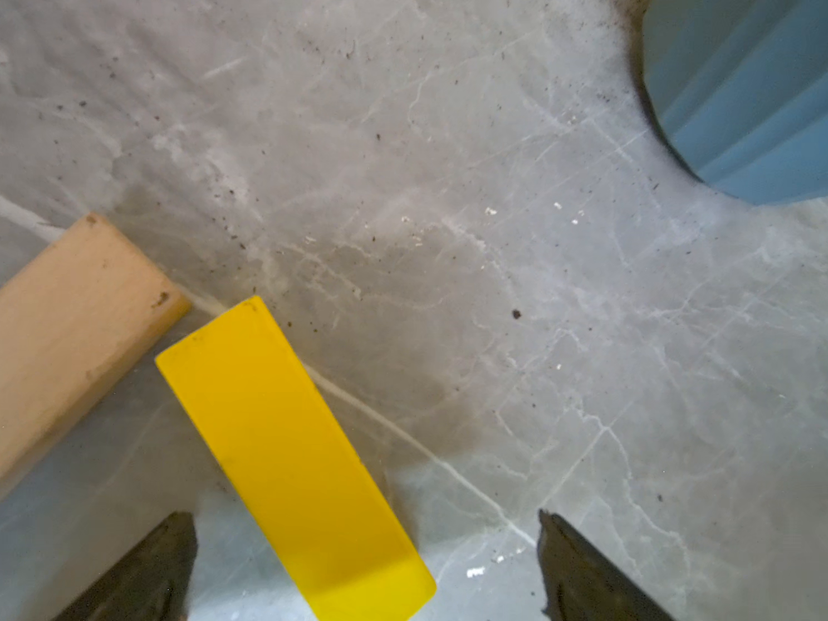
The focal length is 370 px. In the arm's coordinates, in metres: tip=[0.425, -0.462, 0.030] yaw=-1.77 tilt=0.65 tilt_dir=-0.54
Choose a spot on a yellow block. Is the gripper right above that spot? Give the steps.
Yellow block: at (289, 468)
Spot straight below the gripper: (355, 528)
Offset right in the picture ≈ -0.017 m
Offset up in the picture ≈ 0.015 m
Picture right, in the arm's axes = (cos(yaw), sin(yaw)) = (cos(-1.77), sin(-1.77)) = (-0.198, -0.980)
Picture up, in the arm's axes = (-sin(yaw), cos(yaw)) = (0.980, -0.198)
Move = offset right × picture right + offset up × picture up = -0.017 × (-0.198, -0.980) + 0.015 × (0.980, -0.198) = (0.018, 0.014) m
New position = tip + move = (0.425, -0.462) + (0.018, 0.014) = (0.443, -0.448) m
Distance to move = √(0.018² + 0.014²) = 0.023 m
Lined up (within 0.02 m)? 0.023 ≥ 0.02, so no
